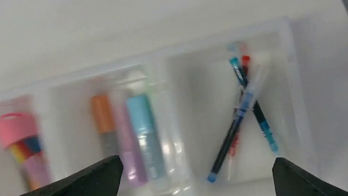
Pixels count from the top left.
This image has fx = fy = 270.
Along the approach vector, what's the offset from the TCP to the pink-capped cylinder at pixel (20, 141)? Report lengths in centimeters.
11.0 cm
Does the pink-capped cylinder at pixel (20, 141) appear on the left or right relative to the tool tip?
Left
